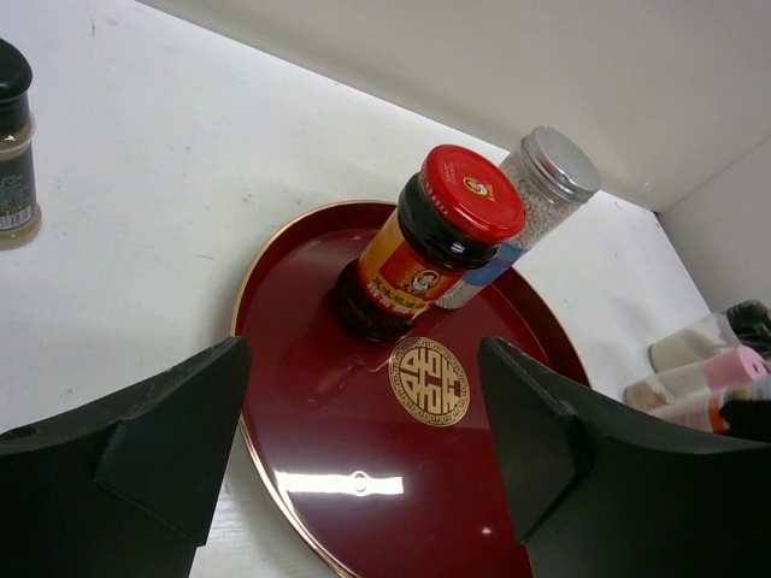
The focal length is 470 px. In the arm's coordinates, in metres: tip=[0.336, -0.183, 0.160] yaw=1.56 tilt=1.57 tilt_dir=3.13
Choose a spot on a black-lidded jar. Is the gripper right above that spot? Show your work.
Black-lidded jar: at (19, 211)
Going straight down, the gripper lands at: (250, 462)
Gap right in the picture ≈ -0.142 m
Gap up in the picture ≈ 0.105 m
Picture right, in the arm's axes = (cos(yaw), sin(yaw)) = (cos(1.56), sin(1.56)) = (0.011, 1.000)
Picture up, in the arm's axes = (-sin(yaw), cos(yaw)) = (-1.000, 0.011)
Move = gap right * picture right + gap up * picture up = -0.142 * (0.011, 1.000) + 0.105 * (-1.000, 0.011) = (-0.107, -0.141) m
Target = tip + move = (0.336, -0.183) + (-0.107, -0.141) = (0.229, -0.324) m
Distance to move = sqrt((-0.107)^2 + (-0.141)^2) = 0.177 m
Lined up (within 0.02 m)? 0.177 >= 0.02, so no
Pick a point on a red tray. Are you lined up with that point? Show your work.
Red tray: at (368, 438)
Going straight down, the gripper lands at: (250, 462)
Gap right in the picture ≈ 0.076 m
Gap up in the picture ≈ 0.035 m
Picture right, in the arm's axes = (cos(yaw), sin(yaw)) = (cos(1.56), sin(1.56)) = (0.011, 1.000)
Picture up, in the arm's axes = (-sin(yaw), cos(yaw)) = (-1.000, 0.011)
Move = gap right * picture right + gap up * picture up = 0.076 * (0.011, 1.000) + 0.035 * (-1.000, 0.011) = (-0.034, 0.076) m
Target = tip + move = (0.336, -0.183) + (-0.034, 0.076) = (0.302, -0.107) m
Distance to move = sqrt((-0.034)^2 + 0.076^2) = 0.083 m
Lined up (within 0.02 m)? 0.083 >= 0.02, so no
